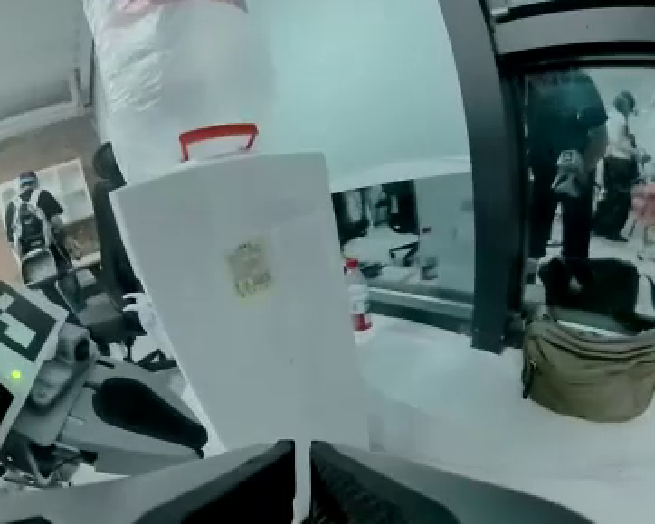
How far is point (496, 203) from where the picture was taken? 19.9 in.
Of point (151, 177) and point (413, 486), which lies nearer to the camera? Point (413, 486).
Say the depth of point (319, 279). 15.9 in.
What distance separates point (304, 331) from the camera? 15.5 in.
